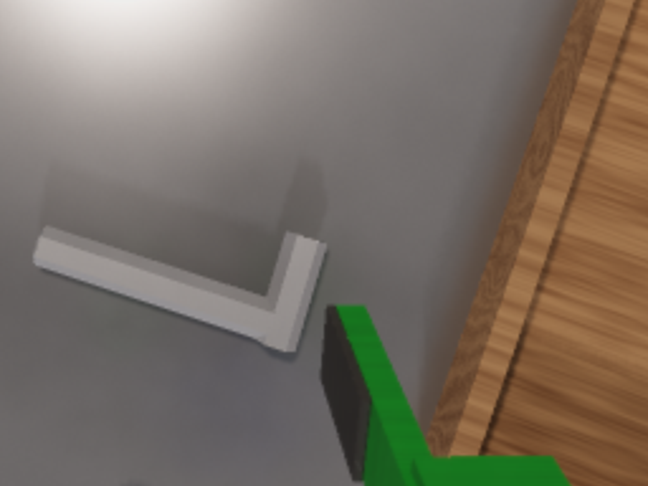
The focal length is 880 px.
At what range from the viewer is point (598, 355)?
21.9 cm

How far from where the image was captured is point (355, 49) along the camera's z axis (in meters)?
0.213

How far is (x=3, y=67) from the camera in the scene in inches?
8.07

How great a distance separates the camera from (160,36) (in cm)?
20.8

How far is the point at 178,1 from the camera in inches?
8.20

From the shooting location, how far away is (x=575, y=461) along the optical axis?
22.0cm
